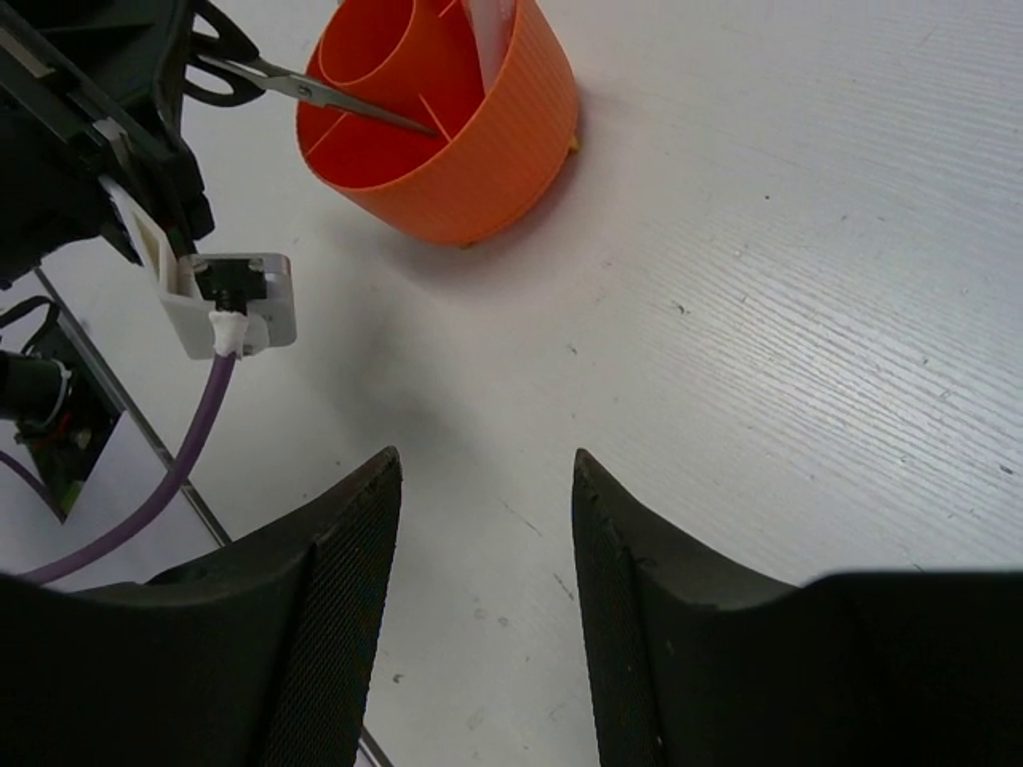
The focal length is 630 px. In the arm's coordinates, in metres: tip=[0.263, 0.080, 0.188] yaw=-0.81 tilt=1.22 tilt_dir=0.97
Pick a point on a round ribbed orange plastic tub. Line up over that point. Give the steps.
Round ribbed orange plastic tub: at (449, 187)
Spot straight below the gripper: (677, 518)
Error right in the picture ≈ -0.083 m
Error up in the picture ≈ 0.159 m
Picture right, in the arm's axes = (cos(yaw), sin(yaw)) = (cos(-0.81), sin(-0.81)) = (0.689, -0.724)
Picture up, in the arm's axes = (-sin(yaw), cos(yaw)) = (0.724, 0.689)
Move = error right × picture right + error up × picture up = -0.083 × (0.689, -0.724) + 0.159 × (0.724, 0.689) = (0.058, 0.170) m
New position = tip + move = (0.263, 0.080) + (0.058, 0.170) = (0.321, 0.250) m
Distance to move = √(0.058² + 0.170²) = 0.180 m
Lined up already (within 0.02 m)? 0.180 ≥ 0.02, so no
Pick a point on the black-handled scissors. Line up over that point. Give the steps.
Black-handled scissors: at (229, 55)
Spot straight below the gripper: (677, 518)
Error right in the picture ≈ -0.171 m
Error up in the picture ≈ 0.222 m
Picture right, in the arm's axes = (cos(yaw), sin(yaw)) = (cos(-0.81), sin(-0.81)) = (0.689, -0.724)
Picture up, in the arm's axes = (-sin(yaw), cos(yaw)) = (0.724, 0.689)
Move = error right × picture right + error up × picture up = -0.171 × (0.689, -0.724) + 0.222 × (0.724, 0.689) = (0.043, 0.277) m
New position = tip + move = (0.263, 0.080) + (0.043, 0.277) = (0.306, 0.357) m
Distance to move = √(0.043² + 0.277²) = 0.280 m
Lined up already (within 0.02 m)? 0.280 ≥ 0.02, so no
